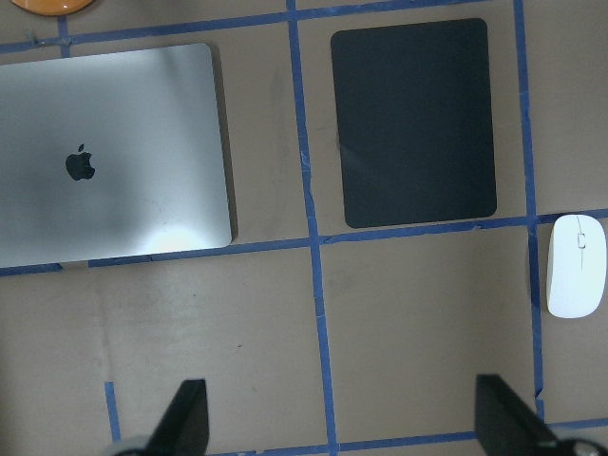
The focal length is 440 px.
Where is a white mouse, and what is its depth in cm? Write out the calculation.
Pixel: (576, 263)
Edge pixels: (574, 317), (580, 215)
Apparent size = sqrt((580 - 574)**2 + (317 - 215)**2) = 102 px
Actual size ~ 11.2 cm
Depth = focal length * actual size / apparent size = 440 * 11.2 / 102 = 48.3 cm
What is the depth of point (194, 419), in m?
0.130
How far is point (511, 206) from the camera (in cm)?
47.9
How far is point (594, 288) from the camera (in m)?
0.471
